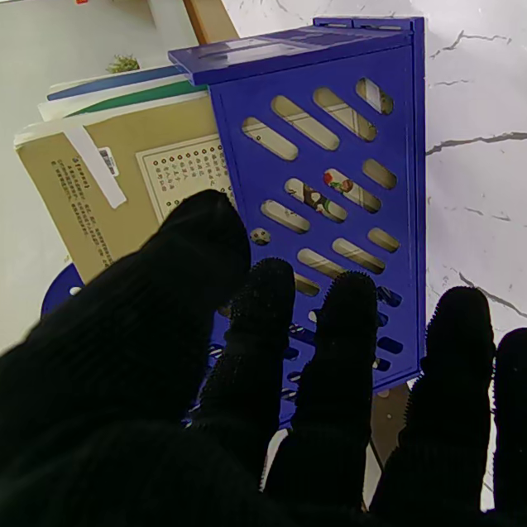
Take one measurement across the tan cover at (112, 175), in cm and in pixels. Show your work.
Physical span ≈ 9.6 cm
Opposite edges: (47, 210), (214, 122)
Span in pixels = √((214 − 47)² + (210 − 122)²) = 189 px
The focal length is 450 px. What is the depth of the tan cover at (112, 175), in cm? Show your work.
Depth = focal length × physical span ÷ span in pixels = 450 × 9.6 ÷ 189 = 22.9 cm
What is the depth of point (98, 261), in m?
0.25
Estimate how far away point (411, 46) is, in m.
0.25
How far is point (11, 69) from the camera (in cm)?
89.0
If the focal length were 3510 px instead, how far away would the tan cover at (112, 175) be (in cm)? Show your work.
Depth = focal length × physical span ÷ span in pixels = 3510 × 9.6 ÷ 189 = 178.3 cm
